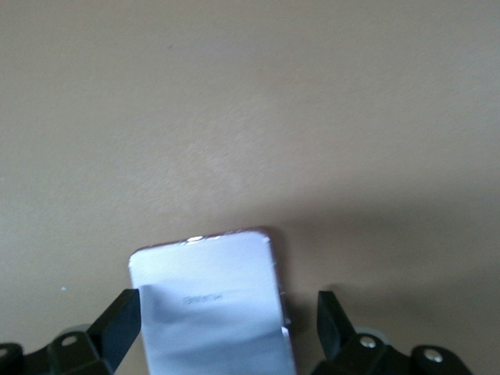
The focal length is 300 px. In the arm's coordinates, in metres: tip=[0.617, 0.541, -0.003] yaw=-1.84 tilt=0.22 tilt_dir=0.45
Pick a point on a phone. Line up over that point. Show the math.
Phone: at (212, 300)
Spot straight below the gripper: (232, 298)
Offset right in the picture: about -0.007 m
Offset up in the picture: about 0.003 m
Picture right, in the arm's axes = (cos(yaw), sin(yaw)) = (cos(-1.84), sin(-1.84)) = (-0.266, -0.964)
Picture up, in the arm's axes = (-sin(yaw), cos(yaw)) = (0.964, -0.266)
Move = offset right * picture right + offset up * picture up = -0.007 * (-0.266, -0.964) + 0.003 * (0.964, -0.266) = (0.005, 0.006) m
Target = tip + move = (0.617, 0.541) + (0.005, 0.006) = (0.622, 0.547) m
Length of the move = sqrt(0.005^2 + 0.006^2) = 0.008 m
Lined up already (within 0.02 m)? 0.008 < 0.02, so yes
